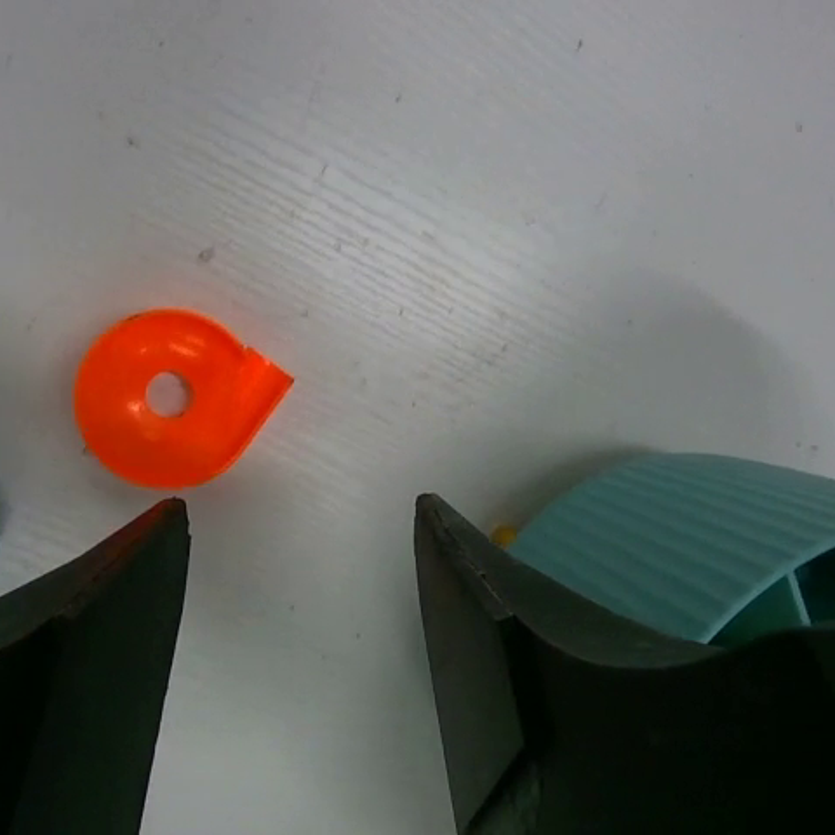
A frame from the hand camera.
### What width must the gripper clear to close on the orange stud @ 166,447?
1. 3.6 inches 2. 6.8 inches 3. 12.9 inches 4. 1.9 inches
4.

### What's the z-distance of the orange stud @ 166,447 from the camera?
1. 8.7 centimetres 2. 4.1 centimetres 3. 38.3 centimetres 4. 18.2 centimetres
4.

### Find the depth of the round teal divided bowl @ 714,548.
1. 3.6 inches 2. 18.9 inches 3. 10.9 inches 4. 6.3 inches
4.

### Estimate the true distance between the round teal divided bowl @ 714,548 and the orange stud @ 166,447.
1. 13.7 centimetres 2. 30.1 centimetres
1.

